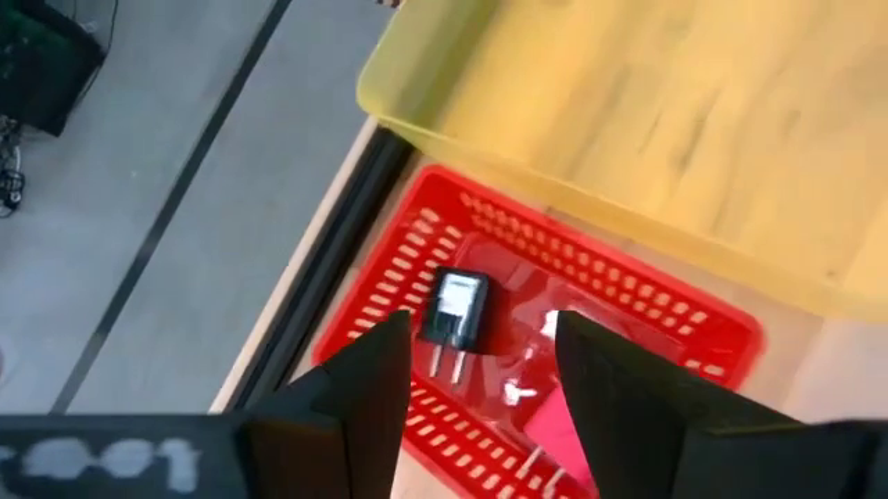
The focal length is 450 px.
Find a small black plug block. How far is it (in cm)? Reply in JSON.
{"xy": [457, 308], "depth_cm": 21.4}
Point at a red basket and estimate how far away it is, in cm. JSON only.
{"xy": [611, 264], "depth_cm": 17.6}
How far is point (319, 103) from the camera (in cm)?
149.0
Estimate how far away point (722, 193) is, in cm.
21.6
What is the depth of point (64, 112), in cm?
198.8
